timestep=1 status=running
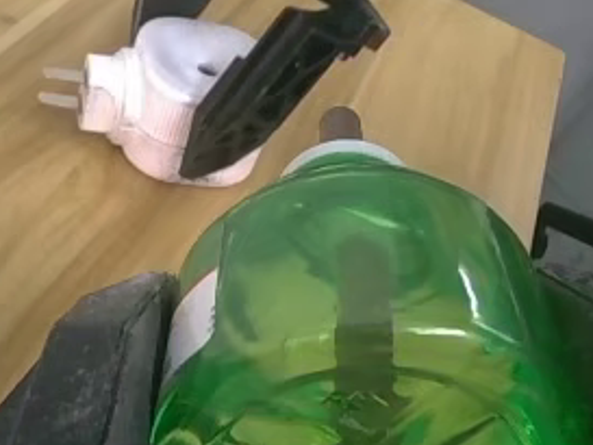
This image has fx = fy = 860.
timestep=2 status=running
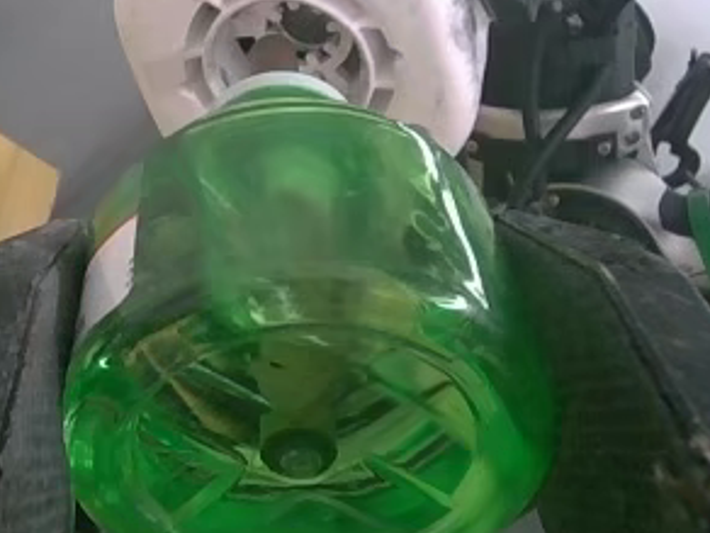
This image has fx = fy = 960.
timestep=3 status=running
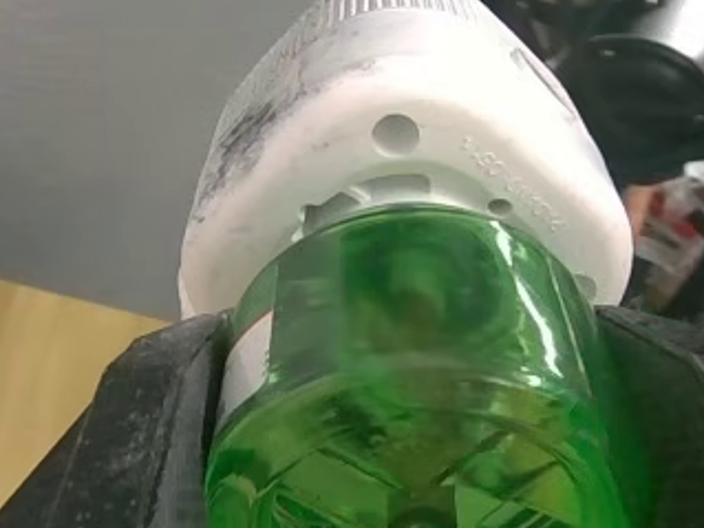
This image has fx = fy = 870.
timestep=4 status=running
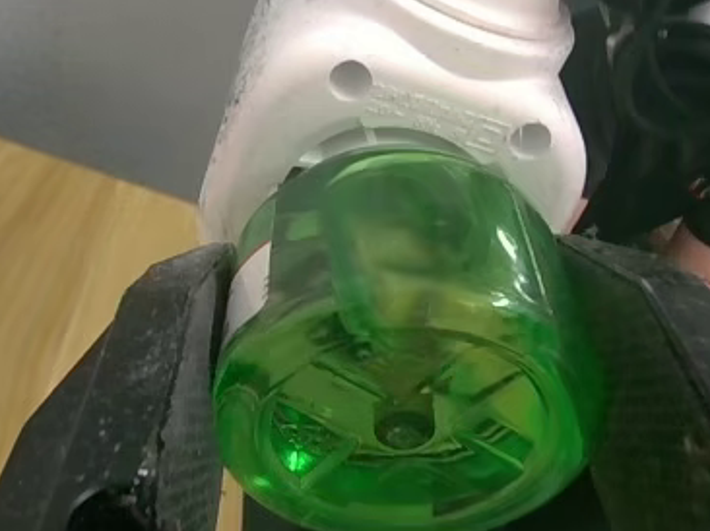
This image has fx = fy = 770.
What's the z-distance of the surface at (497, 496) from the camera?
about 8.7 centimetres
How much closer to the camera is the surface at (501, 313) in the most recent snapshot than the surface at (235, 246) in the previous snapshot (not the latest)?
2.7 centimetres
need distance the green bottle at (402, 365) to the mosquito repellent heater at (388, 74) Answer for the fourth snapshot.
about 3.9 centimetres
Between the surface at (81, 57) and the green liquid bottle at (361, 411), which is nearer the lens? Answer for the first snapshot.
the green liquid bottle at (361, 411)
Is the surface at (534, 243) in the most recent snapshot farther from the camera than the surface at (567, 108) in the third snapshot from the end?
no
